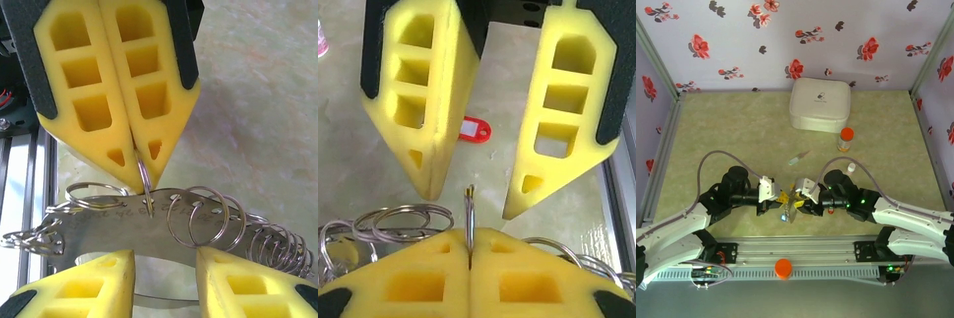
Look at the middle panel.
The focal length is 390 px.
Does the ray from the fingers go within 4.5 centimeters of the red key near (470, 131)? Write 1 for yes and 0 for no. 0
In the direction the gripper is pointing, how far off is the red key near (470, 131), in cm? 18.4 centimeters
